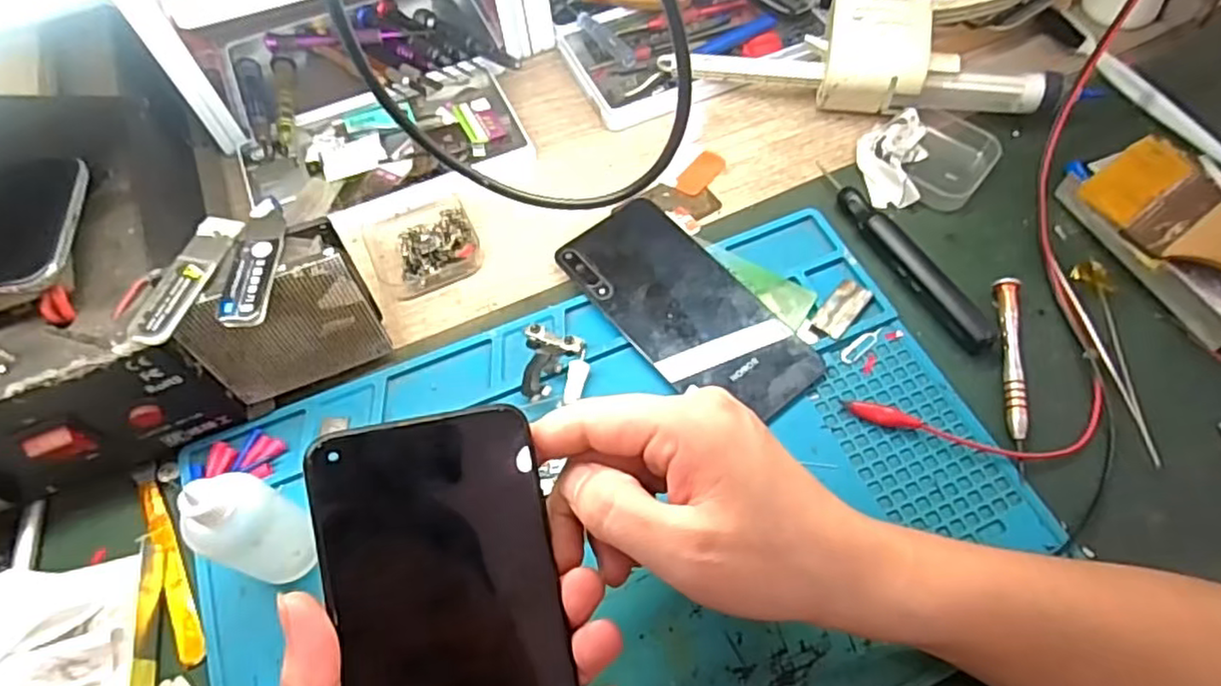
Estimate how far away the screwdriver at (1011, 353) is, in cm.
35.4
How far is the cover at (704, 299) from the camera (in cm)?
38.1
